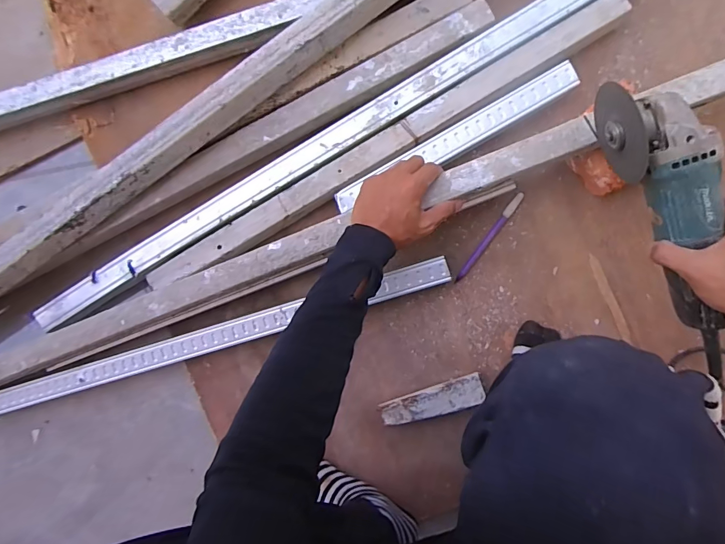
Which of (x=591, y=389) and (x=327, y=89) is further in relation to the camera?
(x=327, y=89)

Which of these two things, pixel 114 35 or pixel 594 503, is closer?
pixel 594 503

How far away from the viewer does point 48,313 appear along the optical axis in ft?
2.050

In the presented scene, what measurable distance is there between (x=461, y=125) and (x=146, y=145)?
400mm

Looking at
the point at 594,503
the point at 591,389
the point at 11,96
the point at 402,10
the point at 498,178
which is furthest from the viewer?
the point at 11,96

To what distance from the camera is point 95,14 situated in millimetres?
603

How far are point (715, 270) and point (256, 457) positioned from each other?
0.433m

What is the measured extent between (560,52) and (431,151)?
8.06 inches

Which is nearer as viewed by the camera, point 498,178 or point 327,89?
point 498,178

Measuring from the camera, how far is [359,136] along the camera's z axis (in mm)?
532

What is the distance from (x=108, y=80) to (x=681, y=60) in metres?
0.768

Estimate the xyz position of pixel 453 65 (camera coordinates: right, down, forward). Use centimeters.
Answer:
(11.7, -26.5, 50.4)

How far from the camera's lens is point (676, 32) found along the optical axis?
50.0 cm

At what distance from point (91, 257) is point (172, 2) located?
0.418 metres

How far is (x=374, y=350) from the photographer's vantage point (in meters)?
0.591

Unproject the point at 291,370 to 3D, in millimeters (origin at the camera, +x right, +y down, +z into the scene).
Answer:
(-59, 84, 354)

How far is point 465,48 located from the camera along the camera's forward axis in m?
0.500

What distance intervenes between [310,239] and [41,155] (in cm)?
46.5

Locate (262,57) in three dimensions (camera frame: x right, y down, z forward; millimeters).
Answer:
(-121, -262, 496)

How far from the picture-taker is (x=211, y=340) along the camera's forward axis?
0.590 m

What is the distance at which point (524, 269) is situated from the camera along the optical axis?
553mm

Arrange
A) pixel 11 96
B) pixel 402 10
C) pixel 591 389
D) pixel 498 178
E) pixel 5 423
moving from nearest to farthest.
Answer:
pixel 591 389, pixel 498 178, pixel 402 10, pixel 11 96, pixel 5 423

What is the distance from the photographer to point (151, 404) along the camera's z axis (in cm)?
66.8
